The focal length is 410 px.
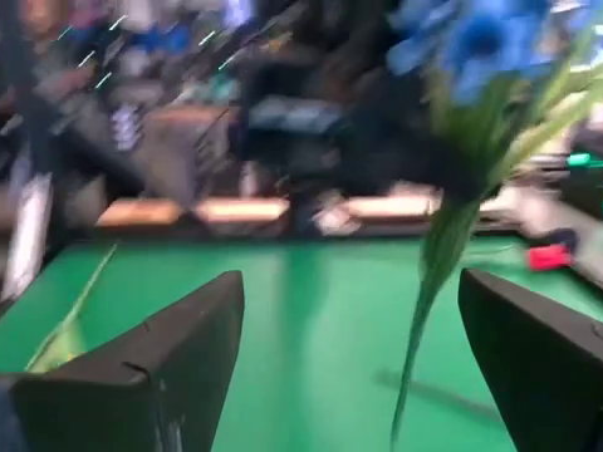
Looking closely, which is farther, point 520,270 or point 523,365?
point 520,270

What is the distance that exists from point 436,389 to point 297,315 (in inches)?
6.83

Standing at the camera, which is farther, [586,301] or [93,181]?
[93,181]

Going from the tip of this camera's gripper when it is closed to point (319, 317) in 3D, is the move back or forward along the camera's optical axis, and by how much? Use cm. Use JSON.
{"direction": "forward", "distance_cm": 36.9}

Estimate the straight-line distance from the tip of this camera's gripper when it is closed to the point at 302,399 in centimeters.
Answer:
28.9

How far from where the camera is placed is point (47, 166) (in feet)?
1.812

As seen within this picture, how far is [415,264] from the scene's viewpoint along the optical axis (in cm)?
59.8

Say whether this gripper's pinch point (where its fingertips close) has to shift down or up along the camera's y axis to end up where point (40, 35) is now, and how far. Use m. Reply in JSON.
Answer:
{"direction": "up", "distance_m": 0.264}

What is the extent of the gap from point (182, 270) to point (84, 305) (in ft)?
0.424

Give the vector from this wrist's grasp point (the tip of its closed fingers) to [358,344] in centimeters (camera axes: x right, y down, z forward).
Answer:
(4.9, 10.8, 32.5)

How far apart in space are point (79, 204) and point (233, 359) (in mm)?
630

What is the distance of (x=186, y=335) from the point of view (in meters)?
0.069

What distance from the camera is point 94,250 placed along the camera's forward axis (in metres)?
0.620

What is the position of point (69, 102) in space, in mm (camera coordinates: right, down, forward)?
(-323, -172, 568)

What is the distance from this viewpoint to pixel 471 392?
0.373m

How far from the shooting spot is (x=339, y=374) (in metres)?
0.393

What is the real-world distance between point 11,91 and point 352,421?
21.87 inches

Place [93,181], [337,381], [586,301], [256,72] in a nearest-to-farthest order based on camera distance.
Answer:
[256,72] < [337,381] < [586,301] < [93,181]

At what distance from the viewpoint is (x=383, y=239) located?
674 mm

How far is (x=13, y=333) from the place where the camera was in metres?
0.442

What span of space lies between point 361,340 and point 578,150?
3806mm

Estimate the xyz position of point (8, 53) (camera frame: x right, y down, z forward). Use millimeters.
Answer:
(-363, -214, 505)

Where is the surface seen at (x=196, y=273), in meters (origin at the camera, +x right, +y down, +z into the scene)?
(-0.145, 0.065, 0.566)

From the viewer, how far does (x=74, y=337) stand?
43.3 cm

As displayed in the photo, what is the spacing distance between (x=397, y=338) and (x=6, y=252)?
57.3 centimetres

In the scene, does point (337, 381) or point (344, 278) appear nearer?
point (337, 381)

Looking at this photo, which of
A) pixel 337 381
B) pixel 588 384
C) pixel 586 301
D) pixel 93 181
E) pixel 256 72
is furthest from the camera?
pixel 93 181
